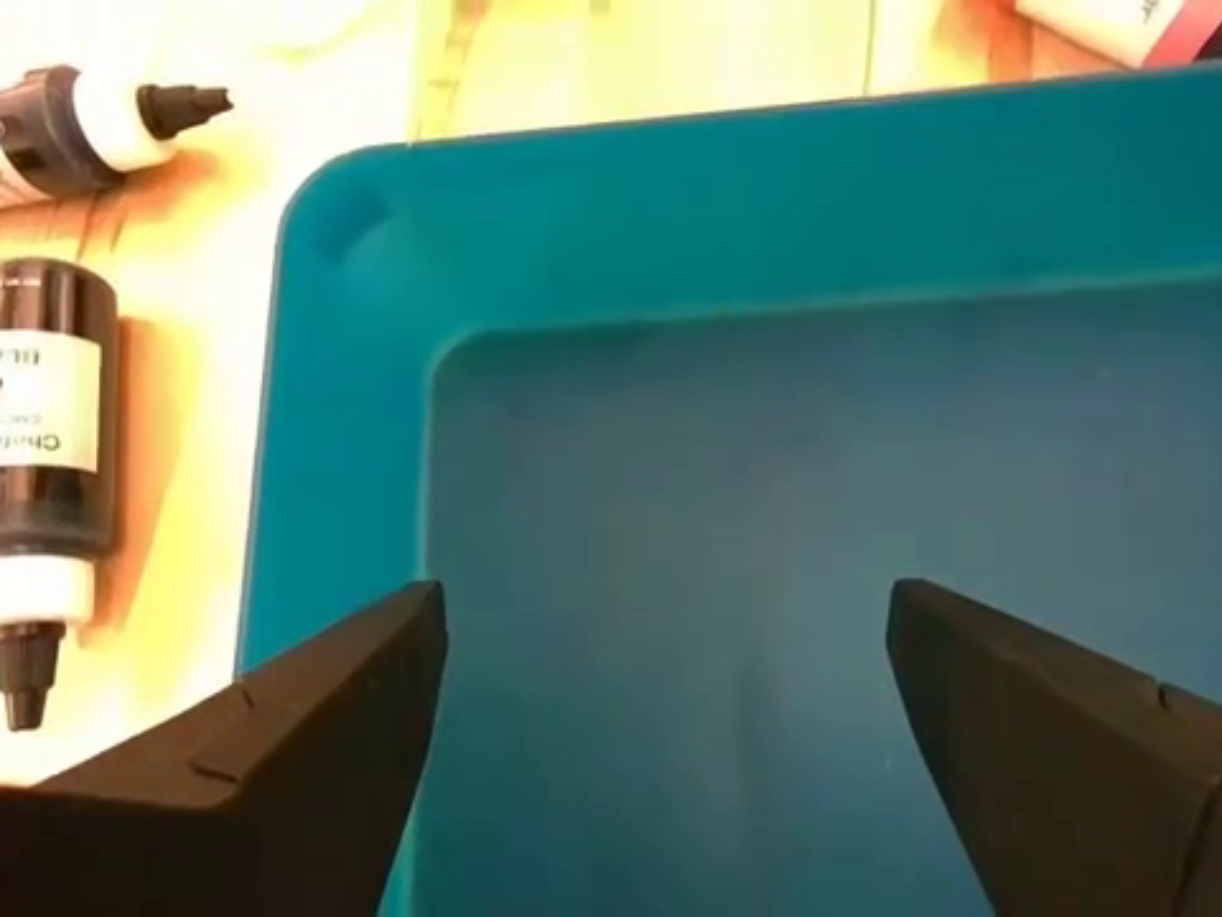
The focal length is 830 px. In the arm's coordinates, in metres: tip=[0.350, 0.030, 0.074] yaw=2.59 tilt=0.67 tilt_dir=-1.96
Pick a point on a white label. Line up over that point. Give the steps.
White label: at (31, 380)
Where the gripper would land: (689, 661)
Error right in the image ≈ -0.162 m
Error up in the image ≈ 0.068 m
Image right, in the arm's axes = (cos(yaw), sin(yaw)) = (cos(2.59), sin(2.59)) = (-0.852, 0.524)
Image up, in the arm's axes = (-sin(yaw), cos(yaw)) = (-0.524, -0.852)
Move = error right * image right + error up * image up = -0.162 * (-0.852, 0.524) + 0.068 * (-0.524, -0.852) = (0.102, -0.143) m
New position = tip + move = (0.350, 0.030) + (0.102, -0.143) = (0.452, -0.113) m
Length of the move = sqrt(0.102^2 + (-0.143)^2) = 0.176 m
Lined up already (within 0.02 m)? 0.176 >= 0.02, so no
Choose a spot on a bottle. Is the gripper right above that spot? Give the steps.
Bottle: at (42, 141)
Where the gripper would land: (689, 661)
Error right in the image ≈ -0.178 m
Error up in the image ≈ 0.145 m
Image right, in the arm's axes = (cos(yaw), sin(yaw)) = (cos(2.59), sin(2.59)) = (-0.852, 0.524)
Image up, in the arm's axes = (-sin(yaw), cos(yaw)) = (-0.524, -0.852)
Move = error right * image right + error up * image up = -0.178 * (-0.852, 0.524) + 0.145 * (-0.524, -0.852) = (0.076, -0.217) m
New position = tip + move = (0.350, 0.030) + (0.076, -0.217) = (0.426, -0.187) m
Length of the move = sqrt(0.076^2 + (-0.217)^2) = 0.230 m
Lined up (within 0.02 m)? 0.230 >= 0.02, so no
